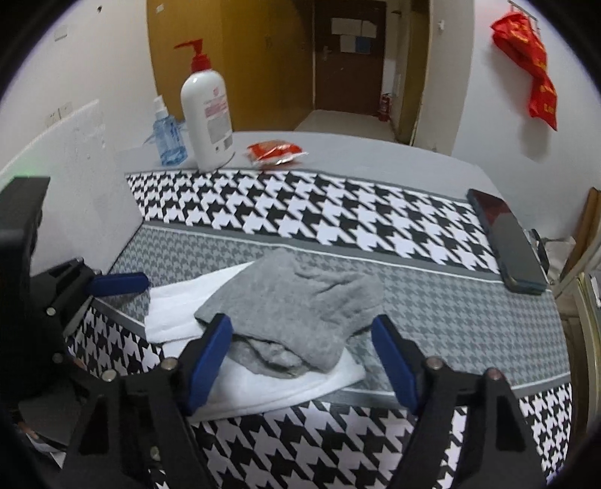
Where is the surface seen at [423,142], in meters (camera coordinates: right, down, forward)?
(0.899, -0.829, 1.362)

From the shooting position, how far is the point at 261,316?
0.417 ft

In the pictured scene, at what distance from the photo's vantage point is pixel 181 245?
0.665ft

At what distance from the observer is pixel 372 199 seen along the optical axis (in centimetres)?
24.1

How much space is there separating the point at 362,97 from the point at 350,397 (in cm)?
379.0

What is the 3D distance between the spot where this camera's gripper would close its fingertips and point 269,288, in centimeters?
2.9

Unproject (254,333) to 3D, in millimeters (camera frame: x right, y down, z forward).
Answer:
(-25, 42, 119)

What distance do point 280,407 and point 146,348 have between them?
4.22 inches

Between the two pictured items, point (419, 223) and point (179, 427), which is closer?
point (179, 427)

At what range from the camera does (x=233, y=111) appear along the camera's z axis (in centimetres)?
119.0

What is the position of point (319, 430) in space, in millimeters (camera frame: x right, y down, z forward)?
(11, 99, 104)

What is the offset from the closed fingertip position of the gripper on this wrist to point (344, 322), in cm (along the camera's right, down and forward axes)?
(2.6, 0.5, 0.8)

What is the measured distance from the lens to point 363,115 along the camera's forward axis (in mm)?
3014

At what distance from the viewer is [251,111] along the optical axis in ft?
4.595

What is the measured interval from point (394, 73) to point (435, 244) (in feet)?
11.652

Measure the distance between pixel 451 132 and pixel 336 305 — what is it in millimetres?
1281

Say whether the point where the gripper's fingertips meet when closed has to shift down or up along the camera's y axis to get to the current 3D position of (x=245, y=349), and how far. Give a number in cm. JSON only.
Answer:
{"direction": "down", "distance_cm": 1.9}

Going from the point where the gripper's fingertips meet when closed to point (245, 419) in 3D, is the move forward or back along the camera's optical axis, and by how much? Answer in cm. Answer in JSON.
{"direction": "back", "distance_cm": 2.1}

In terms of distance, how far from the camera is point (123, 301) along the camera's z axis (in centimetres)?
16.0

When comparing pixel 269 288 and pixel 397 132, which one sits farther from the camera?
pixel 397 132

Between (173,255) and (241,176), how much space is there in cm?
14.1

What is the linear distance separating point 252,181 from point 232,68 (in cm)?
131.4

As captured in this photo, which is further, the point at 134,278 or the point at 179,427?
the point at 134,278

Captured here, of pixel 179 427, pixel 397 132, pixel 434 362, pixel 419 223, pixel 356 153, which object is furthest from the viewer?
pixel 397 132

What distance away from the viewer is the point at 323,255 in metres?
0.190

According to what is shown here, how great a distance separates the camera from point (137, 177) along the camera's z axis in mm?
325

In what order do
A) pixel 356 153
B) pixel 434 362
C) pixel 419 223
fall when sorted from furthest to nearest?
pixel 356 153
pixel 419 223
pixel 434 362
